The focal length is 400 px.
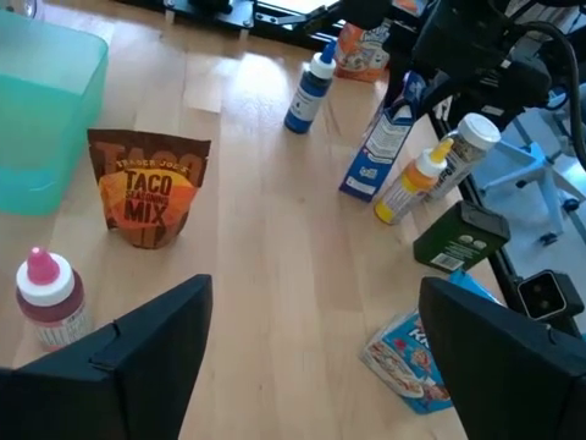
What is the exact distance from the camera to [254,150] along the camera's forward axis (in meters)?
0.458

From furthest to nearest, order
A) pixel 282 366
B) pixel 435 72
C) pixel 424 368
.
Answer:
pixel 435 72 > pixel 282 366 > pixel 424 368

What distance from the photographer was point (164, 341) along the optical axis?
7.3 centimetres

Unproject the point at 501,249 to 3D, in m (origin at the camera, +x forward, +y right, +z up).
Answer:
(0.495, 0.257, -0.037)

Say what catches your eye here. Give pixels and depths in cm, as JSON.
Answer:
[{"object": "Taco Mix pouch", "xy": [145, 187], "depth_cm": 29.4}]

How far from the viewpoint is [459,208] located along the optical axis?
15.32 inches

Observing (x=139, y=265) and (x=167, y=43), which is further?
(x=167, y=43)

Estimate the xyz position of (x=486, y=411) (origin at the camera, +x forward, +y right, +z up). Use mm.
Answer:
(78, 38, -38)

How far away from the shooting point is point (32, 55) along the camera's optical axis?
39.0cm

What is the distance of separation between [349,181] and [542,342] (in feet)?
1.263

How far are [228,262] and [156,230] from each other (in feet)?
0.240

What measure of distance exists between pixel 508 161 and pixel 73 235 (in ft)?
7.589

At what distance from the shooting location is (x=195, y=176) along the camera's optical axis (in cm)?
29.1

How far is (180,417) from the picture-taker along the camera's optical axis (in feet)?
0.274

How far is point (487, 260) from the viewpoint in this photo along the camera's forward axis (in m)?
0.485

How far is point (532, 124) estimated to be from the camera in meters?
2.422

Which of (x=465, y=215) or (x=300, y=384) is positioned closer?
(x=300, y=384)

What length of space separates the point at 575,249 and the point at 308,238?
2.081 metres
